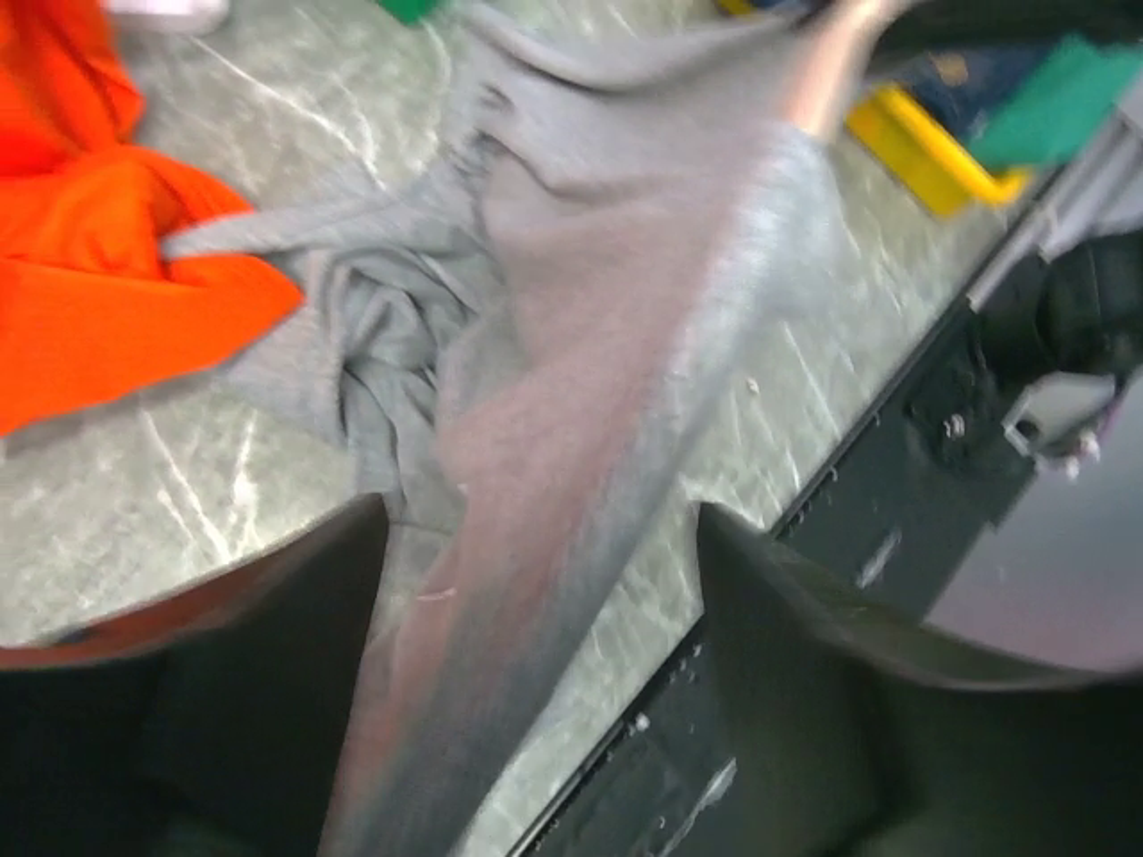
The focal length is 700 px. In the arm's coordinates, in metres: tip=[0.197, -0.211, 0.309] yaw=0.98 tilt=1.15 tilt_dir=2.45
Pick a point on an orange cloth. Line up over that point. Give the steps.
Orange cloth: at (100, 320)
Going straight down, the gripper lands at: (456, 579)
Gap right in the image ≈ -0.189 m
Gap up in the image ≈ 0.118 m
Image right, in the arm's axes = (cos(yaw), sin(yaw)) = (cos(0.98), sin(0.98)) = (0.557, 0.830)
Image up, in the arm's axes = (-sin(yaw), cos(yaw)) = (-0.830, 0.557)
Move = gap right × image right + gap up × image up = -0.189 × (0.557, 0.830) + 0.118 × (-0.830, 0.557) = (-0.203, -0.091) m
Target = tip + move = (0.197, -0.211) + (-0.203, -0.091) = (-0.006, -0.302) m
Length of the move = √((-0.203)² + (-0.091)²) = 0.222 m
Lined up before the move (within 0.02 m)? 0.222 ≥ 0.02, so no
